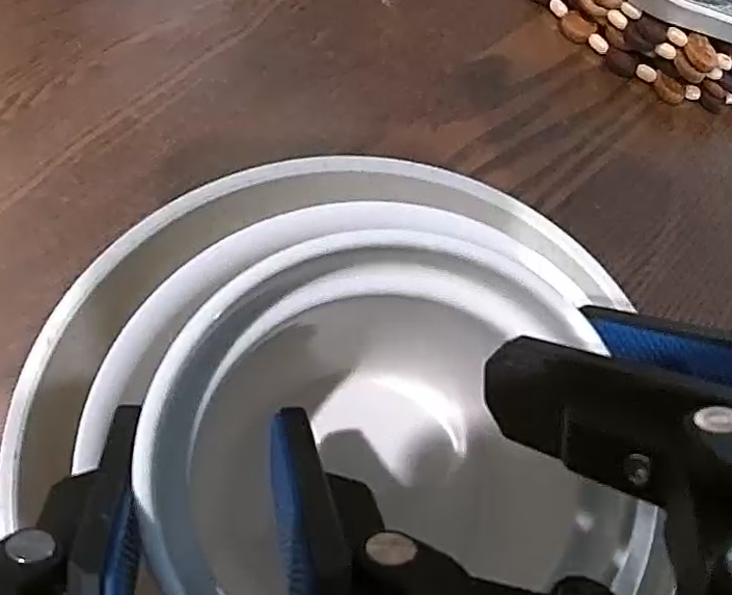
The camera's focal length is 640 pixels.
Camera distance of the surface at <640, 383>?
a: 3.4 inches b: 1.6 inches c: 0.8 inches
a

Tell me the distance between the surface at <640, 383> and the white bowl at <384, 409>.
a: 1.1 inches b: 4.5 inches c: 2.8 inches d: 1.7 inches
c

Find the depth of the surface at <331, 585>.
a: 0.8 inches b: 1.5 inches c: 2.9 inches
c

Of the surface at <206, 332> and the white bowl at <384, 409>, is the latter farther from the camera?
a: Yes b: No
a

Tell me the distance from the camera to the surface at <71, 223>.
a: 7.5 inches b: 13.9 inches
a

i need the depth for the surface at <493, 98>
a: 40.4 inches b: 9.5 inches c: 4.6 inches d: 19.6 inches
b

